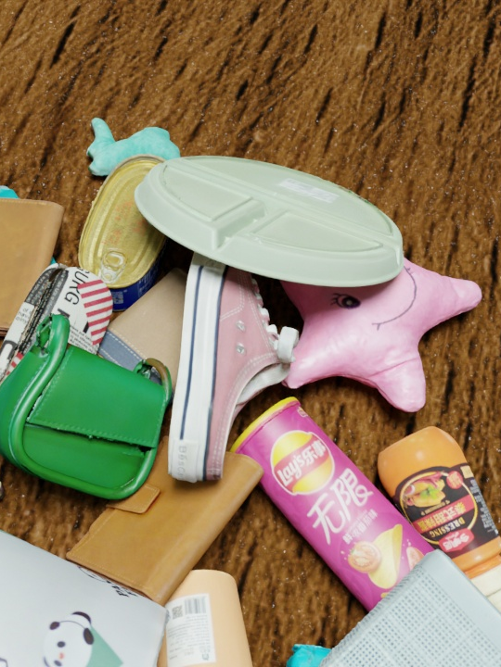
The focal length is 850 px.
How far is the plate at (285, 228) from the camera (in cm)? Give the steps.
Edge pixels: (134, 191), (404, 259)
True span across the line of sight ≈ 23.0 cm
Span in pixels = sqrt((404 - 134)^2 + (259 - 191)^2) = 278 px
Depth = focal length * true span / span in pixels = 850 * 23.0 / 278 = 70.3 cm
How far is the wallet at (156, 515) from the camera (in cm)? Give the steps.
Edge pixels: (228, 452), (123, 586)
True span across the line of sight ≈ 12.8 cm
Span in pixels = sqrt((228 - 123)^2 + (586 - 452)^2) = 170 px
Depth = focal length * true span / span in pixels = 850 * 12.8 / 170 = 64.0 cm
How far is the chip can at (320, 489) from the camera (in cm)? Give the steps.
Edge pixels: (253, 422), (400, 580)
True span across the line of sight ≈ 16.3 cm
Span in pixels = sqrt((400 - 253)^2 + (580 - 422)^2) = 216 px
Depth = focal length * true span / span in pixels = 850 * 16.3 / 216 = 64.1 cm
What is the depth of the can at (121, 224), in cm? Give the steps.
Edge pixels: (155, 157), (115, 311)
True span across the line of sight ≈ 14.5 cm
Span in pixels = sqrt((155 - 115)^2 + (311 - 157)^2) = 159 px
Depth = focal length * true span / span in pixels = 850 * 14.5 / 159 = 77.5 cm
